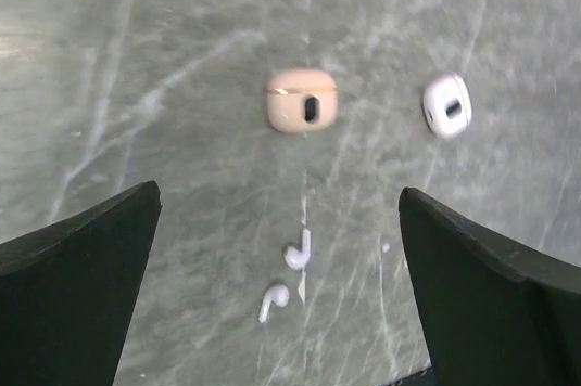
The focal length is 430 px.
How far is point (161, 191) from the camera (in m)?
0.275
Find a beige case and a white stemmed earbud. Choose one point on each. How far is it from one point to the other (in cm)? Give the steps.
Beige case: at (288, 91), depth ~ 28.9 cm
White stemmed earbud: at (278, 293), depth ~ 31.8 cm
Difference in the image plane ~ 14.8 cm
Depth difference = 31.8 - 28.9 = 2.9 cm
Distance = sqrt(difference in the image plane**2 + depth difference**2) = sqrt(14.8**2 + 2.9**2) = 15.1 cm
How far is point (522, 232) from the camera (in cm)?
48.2
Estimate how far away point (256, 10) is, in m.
0.296
